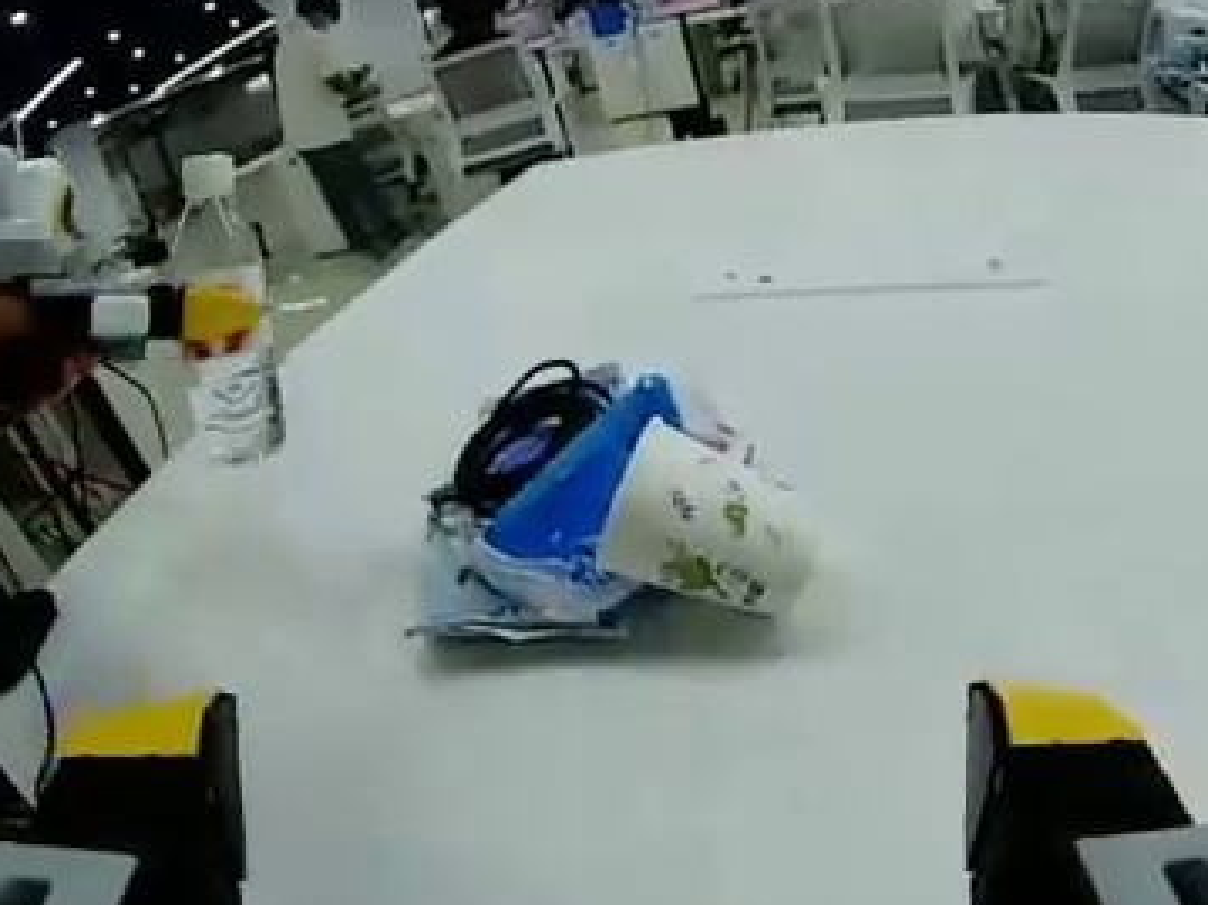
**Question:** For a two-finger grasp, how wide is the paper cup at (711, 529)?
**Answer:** 5.5 cm

